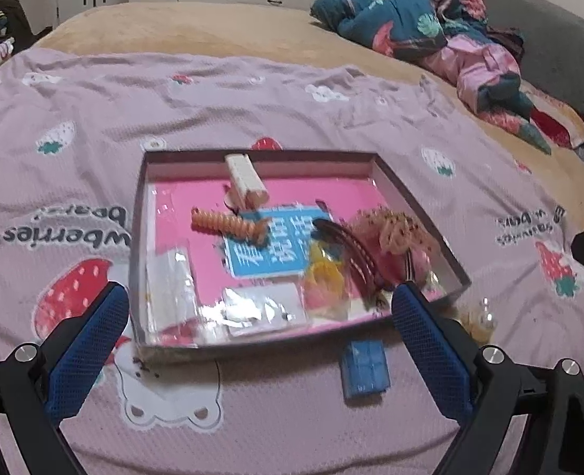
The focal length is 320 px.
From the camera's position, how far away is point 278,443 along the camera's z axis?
0.196 m

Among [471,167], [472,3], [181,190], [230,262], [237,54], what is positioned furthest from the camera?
[472,3]

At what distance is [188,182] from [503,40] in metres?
1.849

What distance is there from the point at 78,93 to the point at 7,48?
1397mm

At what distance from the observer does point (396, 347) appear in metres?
0.271

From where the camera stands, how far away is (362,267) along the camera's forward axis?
0.298 meters

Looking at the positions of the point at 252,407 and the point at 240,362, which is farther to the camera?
the point at 240,362

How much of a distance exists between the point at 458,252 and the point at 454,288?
7.8 cm

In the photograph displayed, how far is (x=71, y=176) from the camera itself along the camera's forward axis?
0.990 ft

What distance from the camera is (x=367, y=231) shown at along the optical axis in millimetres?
315

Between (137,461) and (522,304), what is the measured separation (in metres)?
0.418

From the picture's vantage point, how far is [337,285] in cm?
27.7

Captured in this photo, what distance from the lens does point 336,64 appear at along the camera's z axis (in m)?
0.826

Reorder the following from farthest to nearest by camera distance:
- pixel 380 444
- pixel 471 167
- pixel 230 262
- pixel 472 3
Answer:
1. pixel 472 3
2. pixel 471 167
3. pixel 230 262
4. pixel 380 444

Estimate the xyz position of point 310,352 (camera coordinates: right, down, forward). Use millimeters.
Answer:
(16, 93, 252)

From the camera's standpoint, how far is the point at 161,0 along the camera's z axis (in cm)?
187.0

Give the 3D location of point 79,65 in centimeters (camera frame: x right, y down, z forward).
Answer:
(-43.6, -34.7, 49.5)

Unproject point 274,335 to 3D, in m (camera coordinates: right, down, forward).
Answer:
(-0.013, 0.079, 0.253)

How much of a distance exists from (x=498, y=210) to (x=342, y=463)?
1.454 ft

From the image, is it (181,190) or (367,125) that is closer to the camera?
(181,190)

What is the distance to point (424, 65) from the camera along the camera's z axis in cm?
104.7

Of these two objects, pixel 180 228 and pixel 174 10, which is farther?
pixel 174 10

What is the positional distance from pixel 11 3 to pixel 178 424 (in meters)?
2.422
